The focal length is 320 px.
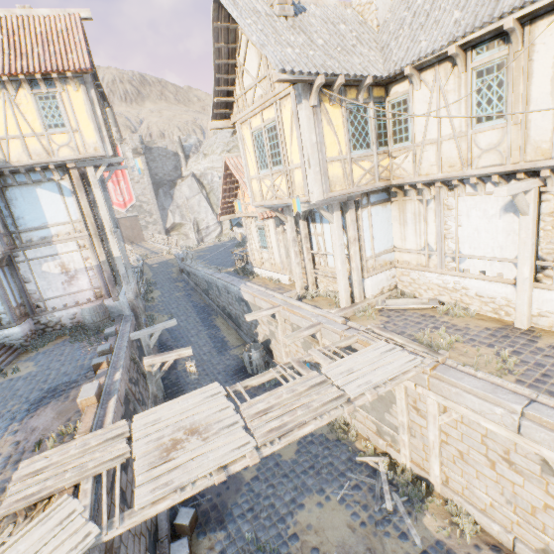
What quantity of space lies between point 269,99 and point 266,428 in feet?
28.3

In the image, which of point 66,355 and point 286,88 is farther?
point 66,355

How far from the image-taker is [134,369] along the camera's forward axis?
472 inches

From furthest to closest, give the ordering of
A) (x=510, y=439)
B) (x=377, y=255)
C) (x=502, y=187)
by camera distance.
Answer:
(x=377, y=255)
(x=502, y=187)
(x=510, y=439)

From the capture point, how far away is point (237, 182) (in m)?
16.4

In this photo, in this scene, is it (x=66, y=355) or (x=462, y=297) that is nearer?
(x=462, y=297)

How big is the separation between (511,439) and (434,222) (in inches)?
250

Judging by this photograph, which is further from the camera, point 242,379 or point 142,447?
point 242,379

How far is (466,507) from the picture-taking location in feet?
23.6

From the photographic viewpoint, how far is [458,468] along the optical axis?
722 centimetres

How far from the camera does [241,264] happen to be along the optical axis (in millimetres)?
20210

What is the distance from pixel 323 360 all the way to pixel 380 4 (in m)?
11.3

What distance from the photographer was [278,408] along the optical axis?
6.51 m

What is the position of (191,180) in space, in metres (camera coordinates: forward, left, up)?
(49.53, 13.32, 15.01)

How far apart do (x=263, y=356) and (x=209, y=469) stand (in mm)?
8823

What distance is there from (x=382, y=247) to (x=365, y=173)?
9.53 ft

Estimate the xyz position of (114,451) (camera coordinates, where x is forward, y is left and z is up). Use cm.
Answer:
(612, 315, -338)

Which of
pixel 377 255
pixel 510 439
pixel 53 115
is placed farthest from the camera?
pixel 53 115

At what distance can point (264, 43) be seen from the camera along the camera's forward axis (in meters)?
7.72

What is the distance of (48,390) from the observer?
9313mm

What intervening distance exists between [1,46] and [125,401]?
1389 centimetres

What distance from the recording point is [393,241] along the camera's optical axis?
11578 millimetres

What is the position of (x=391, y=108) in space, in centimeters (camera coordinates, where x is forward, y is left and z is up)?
(952, -344, 504)
